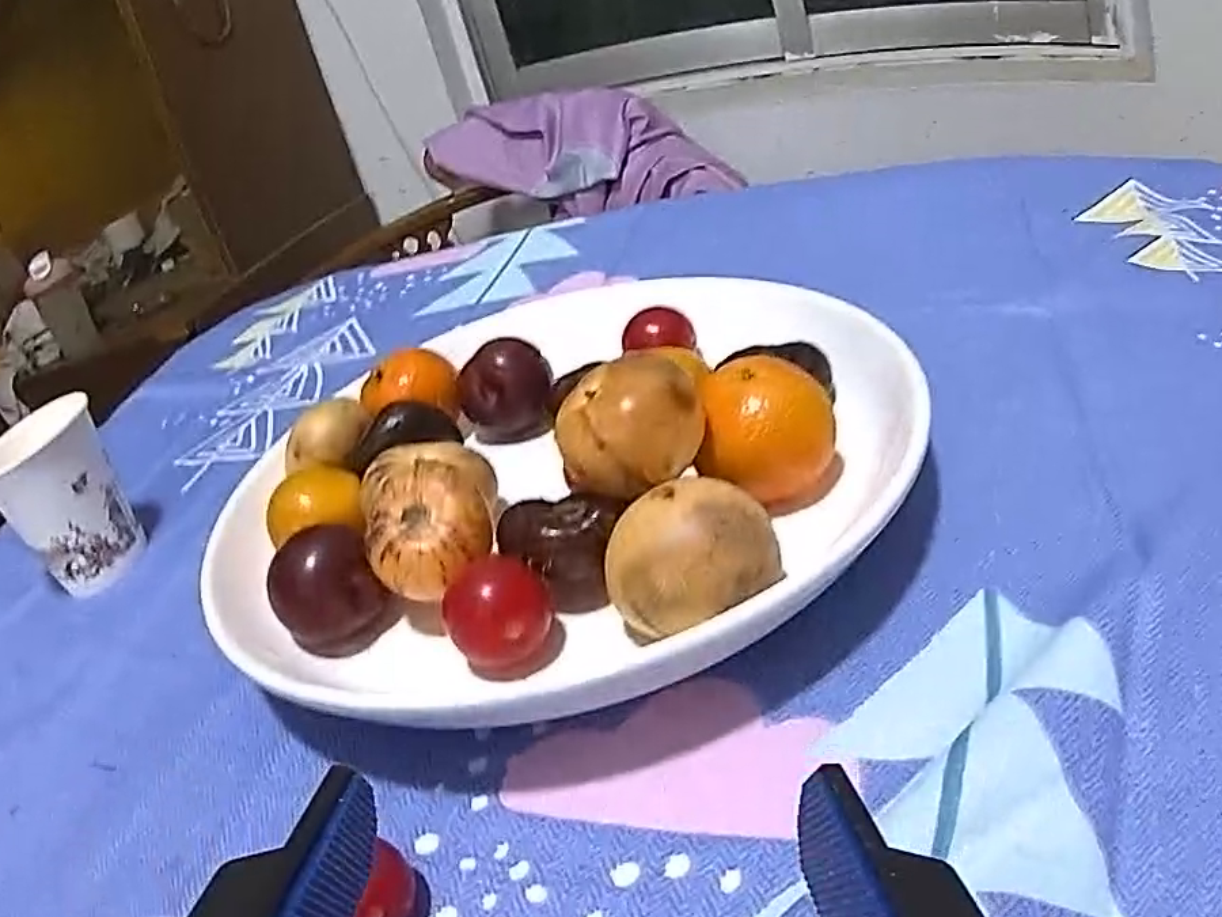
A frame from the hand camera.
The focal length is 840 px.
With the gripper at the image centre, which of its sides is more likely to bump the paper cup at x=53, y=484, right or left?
left
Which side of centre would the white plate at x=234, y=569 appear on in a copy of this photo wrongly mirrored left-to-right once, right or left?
right
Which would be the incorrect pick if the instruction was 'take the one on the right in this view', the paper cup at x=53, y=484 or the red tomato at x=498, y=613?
the paper cup
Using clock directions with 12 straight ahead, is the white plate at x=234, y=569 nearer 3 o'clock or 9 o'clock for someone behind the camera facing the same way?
9 o'clock
